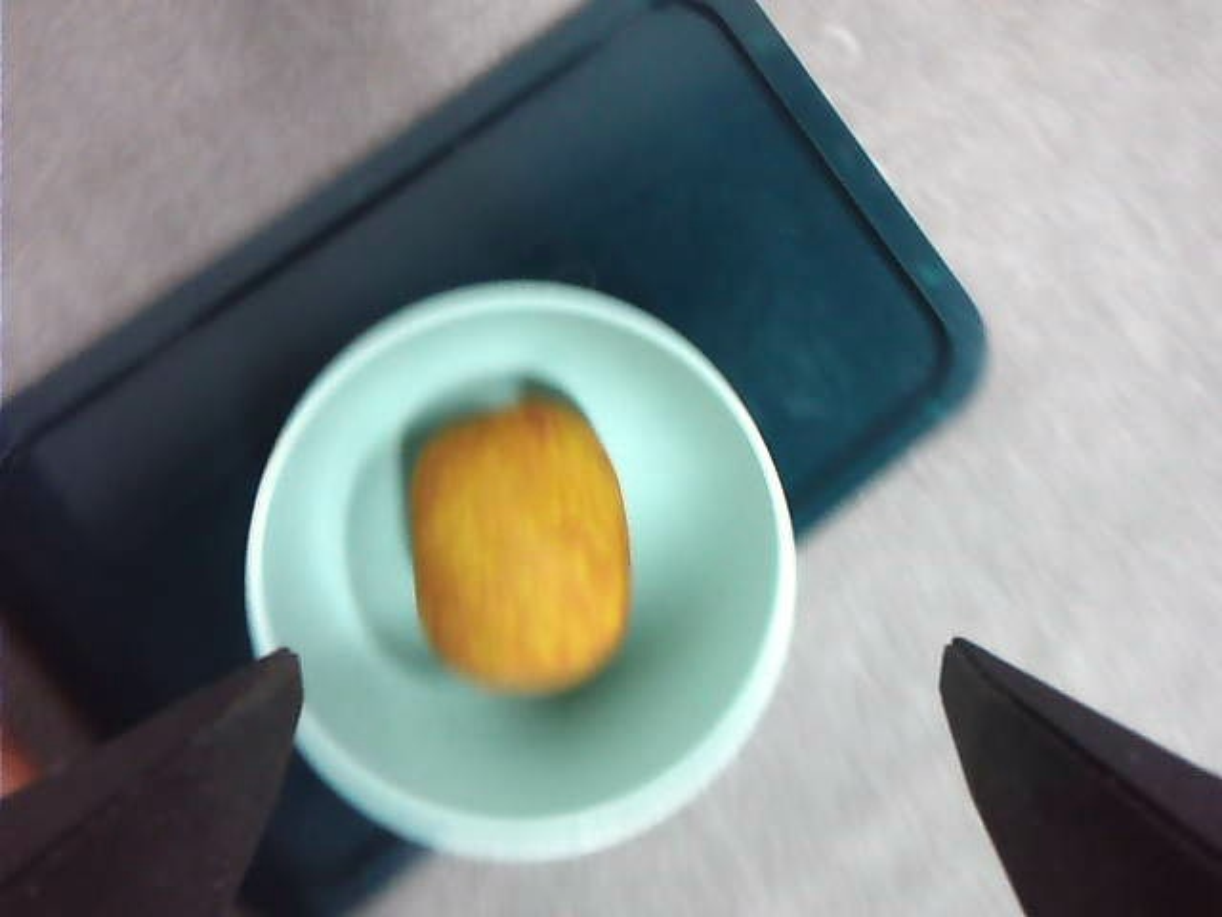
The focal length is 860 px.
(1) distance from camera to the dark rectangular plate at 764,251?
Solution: About 26.6 cm from the camera.
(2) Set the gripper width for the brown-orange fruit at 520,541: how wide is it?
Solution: That'd be about 5.3 cm.
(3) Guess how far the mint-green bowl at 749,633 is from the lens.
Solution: I'd say 21.3 cm.
